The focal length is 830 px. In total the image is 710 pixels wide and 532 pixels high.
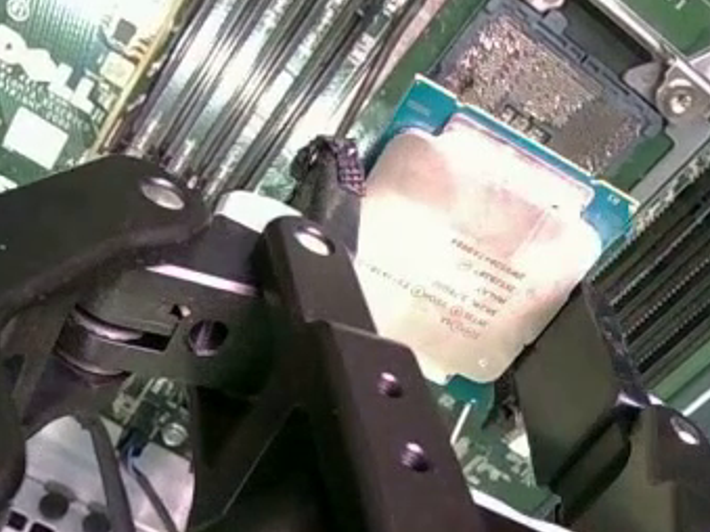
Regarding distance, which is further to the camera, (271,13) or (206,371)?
(271,13)

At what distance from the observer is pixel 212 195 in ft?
0.701

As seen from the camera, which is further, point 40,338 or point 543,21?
point 543,21

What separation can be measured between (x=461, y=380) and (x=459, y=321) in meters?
0.017

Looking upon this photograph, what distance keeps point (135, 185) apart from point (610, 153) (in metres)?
0.132

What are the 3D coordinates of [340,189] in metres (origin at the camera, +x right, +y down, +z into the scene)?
(-0.002, -0.012, 0.136)

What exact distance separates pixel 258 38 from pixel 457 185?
75 mm

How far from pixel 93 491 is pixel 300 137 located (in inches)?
6.57

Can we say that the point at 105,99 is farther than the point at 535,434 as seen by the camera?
Yes

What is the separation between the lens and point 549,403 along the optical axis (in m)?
0.145

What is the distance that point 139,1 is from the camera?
19.4cm

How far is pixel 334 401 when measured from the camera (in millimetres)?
83

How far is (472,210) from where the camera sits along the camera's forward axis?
0.476 ft

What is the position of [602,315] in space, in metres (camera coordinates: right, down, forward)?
(0.045, 0.009, 0.148)

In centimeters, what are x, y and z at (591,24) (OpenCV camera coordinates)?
(5.4, -5.5, 18.9)

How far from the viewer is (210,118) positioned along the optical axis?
0.204 meters

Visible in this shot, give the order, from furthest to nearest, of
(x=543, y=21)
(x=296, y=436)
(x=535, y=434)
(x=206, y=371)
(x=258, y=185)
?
(x=258, y=185)
(x=543, y=21)
(x=535, y=434)
(x=206, y=371)
(x=296, y=436)

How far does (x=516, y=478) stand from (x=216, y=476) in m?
0.178

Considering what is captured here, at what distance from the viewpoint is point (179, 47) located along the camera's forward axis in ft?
0.644

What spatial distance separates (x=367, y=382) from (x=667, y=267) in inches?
6.10

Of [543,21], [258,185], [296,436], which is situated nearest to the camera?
[296,436]

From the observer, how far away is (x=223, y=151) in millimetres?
208

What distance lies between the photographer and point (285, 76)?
19.8cm
